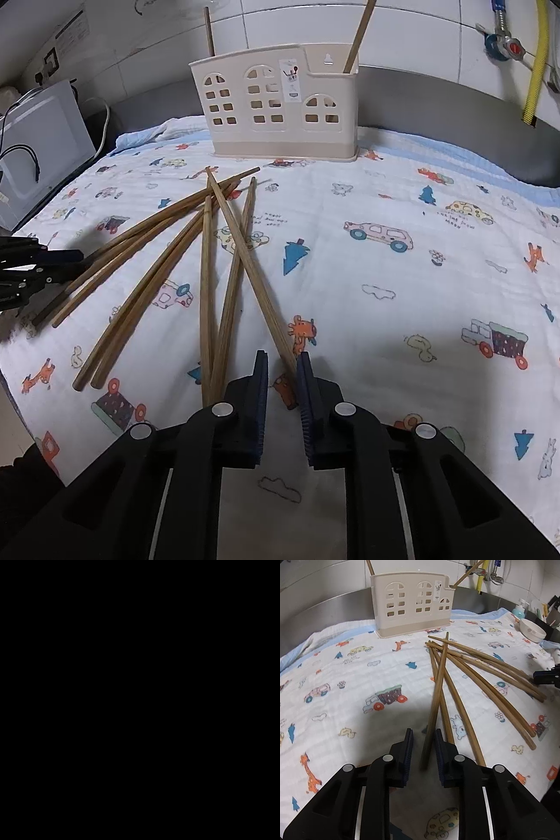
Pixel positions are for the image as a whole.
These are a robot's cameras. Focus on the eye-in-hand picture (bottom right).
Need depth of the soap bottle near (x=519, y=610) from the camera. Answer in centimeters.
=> 36.1 cm
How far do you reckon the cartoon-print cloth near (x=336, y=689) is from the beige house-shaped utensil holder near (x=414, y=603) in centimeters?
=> 21.7 cm
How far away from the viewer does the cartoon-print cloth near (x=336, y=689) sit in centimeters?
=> 16.1 cm
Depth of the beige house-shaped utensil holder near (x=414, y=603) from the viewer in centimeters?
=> 21.9 cm
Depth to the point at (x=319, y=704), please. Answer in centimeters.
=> 14.5 cm
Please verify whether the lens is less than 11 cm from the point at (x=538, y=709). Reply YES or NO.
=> NO
